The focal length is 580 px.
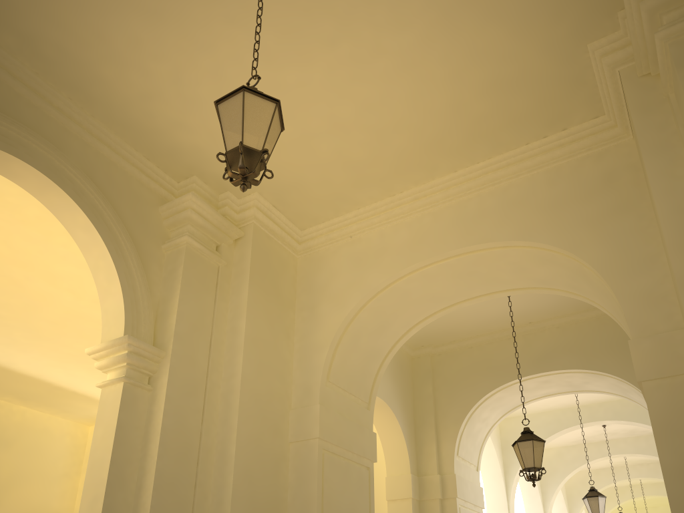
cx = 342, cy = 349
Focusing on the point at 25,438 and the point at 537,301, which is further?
the point at 25,438

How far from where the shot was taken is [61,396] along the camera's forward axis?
587 inches

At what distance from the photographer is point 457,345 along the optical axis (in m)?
11.7

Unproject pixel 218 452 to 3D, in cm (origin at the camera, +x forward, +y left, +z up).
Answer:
(655, 138, -115)

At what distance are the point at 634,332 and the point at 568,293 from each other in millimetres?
1950

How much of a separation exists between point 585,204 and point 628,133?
34.5 inches

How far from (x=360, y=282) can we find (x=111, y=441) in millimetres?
3623

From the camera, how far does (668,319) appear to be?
216 inches

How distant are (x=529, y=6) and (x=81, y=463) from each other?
52.6ft

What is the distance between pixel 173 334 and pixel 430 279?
3.32 metres

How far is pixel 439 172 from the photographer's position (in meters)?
7.24

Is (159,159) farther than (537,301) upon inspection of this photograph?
No

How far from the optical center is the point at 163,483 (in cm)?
591

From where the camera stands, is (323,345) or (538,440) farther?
(538,440)

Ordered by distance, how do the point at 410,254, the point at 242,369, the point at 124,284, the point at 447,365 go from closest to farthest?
1. the point at 124,284
2. the point at 242,369
3. the point at 410,254
4. the point at 447,365

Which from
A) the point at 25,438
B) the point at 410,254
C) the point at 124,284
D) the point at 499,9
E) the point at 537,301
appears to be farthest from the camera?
the point at 25,438

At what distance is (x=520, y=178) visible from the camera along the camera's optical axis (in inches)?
273

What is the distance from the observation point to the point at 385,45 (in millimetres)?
5633

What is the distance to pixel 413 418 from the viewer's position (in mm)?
11478

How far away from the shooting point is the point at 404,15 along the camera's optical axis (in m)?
5.35

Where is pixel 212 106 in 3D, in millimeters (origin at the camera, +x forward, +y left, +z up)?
(6312, 1395, 2625)

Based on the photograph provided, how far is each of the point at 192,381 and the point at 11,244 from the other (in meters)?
4.45

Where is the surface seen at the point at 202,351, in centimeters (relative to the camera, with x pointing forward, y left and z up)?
(683, 163, -2)
